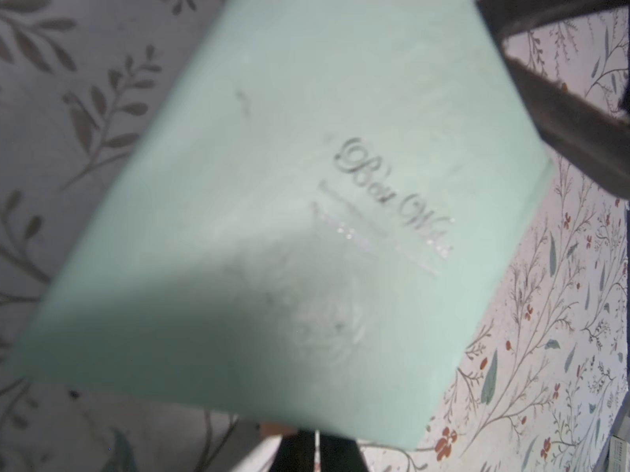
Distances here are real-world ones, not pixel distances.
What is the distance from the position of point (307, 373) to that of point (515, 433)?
0.770 feet

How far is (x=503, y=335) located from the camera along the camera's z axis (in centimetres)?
17.4

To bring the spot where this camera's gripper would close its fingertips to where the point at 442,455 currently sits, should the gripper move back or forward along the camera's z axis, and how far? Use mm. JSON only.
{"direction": "forward", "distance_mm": 52}

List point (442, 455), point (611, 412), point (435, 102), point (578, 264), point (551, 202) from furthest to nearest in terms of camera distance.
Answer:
point (611, 412) > point (578, 264) > point (551, 202) > point (442, 455) > point (435, 102)

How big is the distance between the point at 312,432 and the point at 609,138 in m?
0.10

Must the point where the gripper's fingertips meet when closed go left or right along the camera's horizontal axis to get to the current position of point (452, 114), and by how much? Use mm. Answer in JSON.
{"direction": "right", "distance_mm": 29}

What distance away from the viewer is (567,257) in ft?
0.74

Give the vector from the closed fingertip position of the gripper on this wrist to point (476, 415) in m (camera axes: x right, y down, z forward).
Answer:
(0.099, 0.053, 0.067)

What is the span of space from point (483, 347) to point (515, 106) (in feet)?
0.48

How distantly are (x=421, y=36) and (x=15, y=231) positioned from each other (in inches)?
3.59

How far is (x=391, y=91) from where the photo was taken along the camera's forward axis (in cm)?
5.0

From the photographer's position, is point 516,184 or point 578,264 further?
point 578,264

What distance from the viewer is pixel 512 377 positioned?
0.606ft

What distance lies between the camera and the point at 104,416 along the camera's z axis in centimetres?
6.6

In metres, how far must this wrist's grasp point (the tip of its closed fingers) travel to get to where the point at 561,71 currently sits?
0.26

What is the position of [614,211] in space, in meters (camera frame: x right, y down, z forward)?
(0.326, -0.025, 0.288)

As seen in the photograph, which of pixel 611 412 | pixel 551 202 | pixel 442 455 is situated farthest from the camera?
pixel 611 412

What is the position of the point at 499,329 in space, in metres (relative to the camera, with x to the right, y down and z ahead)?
(0.119, 0.056, 0.171)

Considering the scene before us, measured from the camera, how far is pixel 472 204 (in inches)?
2.47

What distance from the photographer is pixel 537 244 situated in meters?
0.19

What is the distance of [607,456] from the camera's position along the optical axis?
349mm

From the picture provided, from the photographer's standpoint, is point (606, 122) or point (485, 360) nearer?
point (606, 122)

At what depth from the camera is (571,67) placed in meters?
0.20

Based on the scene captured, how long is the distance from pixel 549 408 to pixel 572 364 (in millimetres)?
55

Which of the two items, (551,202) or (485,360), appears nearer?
(485,360)

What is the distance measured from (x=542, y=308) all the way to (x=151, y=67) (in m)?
0.27

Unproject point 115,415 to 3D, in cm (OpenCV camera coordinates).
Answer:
(-5.1, 4.3, 6.8)
